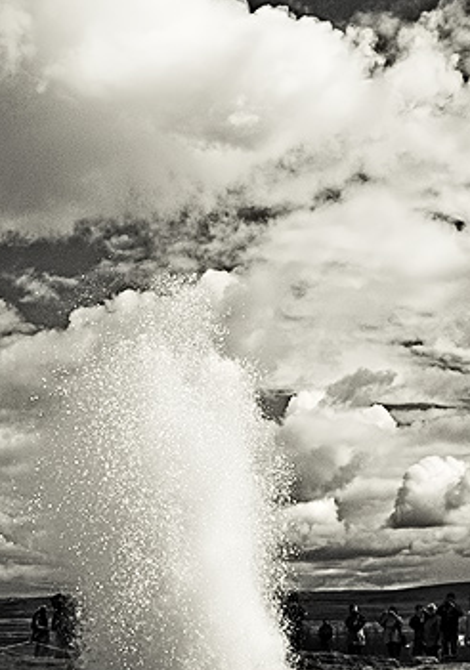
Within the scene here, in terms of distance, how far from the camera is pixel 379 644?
33.9m

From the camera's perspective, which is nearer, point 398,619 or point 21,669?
point 21,669

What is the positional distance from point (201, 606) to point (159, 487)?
2012 mm

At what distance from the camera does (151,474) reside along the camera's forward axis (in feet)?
54.6

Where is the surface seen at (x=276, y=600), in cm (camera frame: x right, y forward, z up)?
(69, 1732, -450)

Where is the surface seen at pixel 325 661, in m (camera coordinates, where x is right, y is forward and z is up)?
(2.41, 27.08, -8.69)

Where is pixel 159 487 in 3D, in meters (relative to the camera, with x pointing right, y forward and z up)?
(-1.21, 16.58, -2.46)

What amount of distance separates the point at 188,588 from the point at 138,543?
110 cm

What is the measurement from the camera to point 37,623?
2766 centimetres

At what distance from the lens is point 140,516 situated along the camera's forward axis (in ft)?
53.9

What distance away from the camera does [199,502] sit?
16673 mm

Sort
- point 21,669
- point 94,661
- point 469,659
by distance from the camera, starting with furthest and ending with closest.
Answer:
point 469,659
point 21,669
point 94,661

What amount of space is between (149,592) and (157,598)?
0.50 ft

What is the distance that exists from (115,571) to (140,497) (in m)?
1.23

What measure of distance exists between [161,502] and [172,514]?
0.26m

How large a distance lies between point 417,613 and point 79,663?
16.3 m

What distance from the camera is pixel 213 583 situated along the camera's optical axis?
16.1 meters

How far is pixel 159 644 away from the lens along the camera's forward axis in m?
15.4

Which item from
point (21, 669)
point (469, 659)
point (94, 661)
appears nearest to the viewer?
point (94, 661)

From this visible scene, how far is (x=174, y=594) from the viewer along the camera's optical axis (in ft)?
51.9

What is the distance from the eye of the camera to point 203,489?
16.8 m

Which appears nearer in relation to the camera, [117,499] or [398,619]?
[117,499]

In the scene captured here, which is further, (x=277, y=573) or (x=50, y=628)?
(x=50, y=628)
